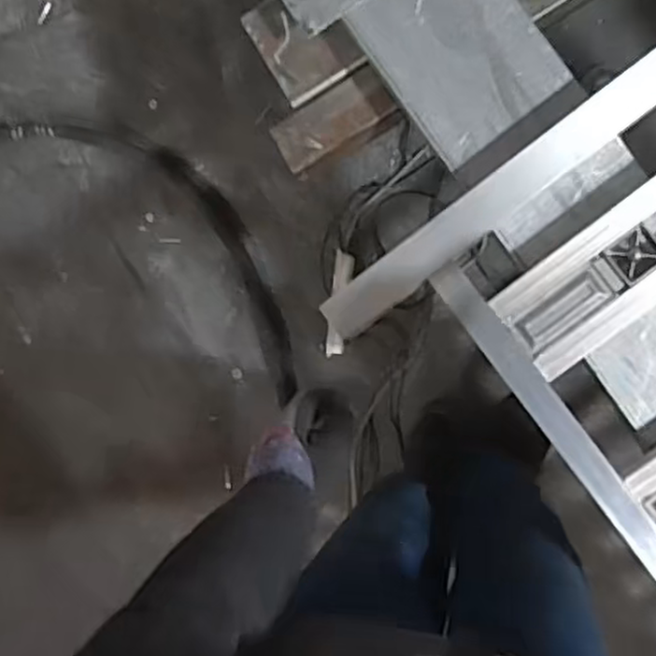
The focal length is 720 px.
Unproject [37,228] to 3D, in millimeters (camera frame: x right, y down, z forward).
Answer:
(-557, -199, 1440)

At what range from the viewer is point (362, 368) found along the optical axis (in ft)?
4.379

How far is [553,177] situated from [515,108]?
0.079 m

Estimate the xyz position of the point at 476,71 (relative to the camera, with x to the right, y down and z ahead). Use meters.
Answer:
(0.150, -0.256, 0.695)

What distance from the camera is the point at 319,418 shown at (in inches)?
24.38

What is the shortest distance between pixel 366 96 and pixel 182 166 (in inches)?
27.67

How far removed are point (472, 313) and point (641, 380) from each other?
0.179 meters

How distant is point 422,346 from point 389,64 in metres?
0.702

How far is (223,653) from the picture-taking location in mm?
436

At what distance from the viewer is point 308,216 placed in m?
1.362

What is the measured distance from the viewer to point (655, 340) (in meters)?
0.666

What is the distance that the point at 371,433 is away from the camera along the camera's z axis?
1.349 meters

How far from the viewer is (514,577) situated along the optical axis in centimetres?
79.4

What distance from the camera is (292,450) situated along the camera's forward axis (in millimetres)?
564

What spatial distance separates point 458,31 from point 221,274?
0.797 meters

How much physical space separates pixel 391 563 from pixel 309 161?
418mm

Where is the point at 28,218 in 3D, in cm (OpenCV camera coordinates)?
(-57.7, -21.9, 144.5)

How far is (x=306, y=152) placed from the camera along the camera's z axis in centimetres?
77.3
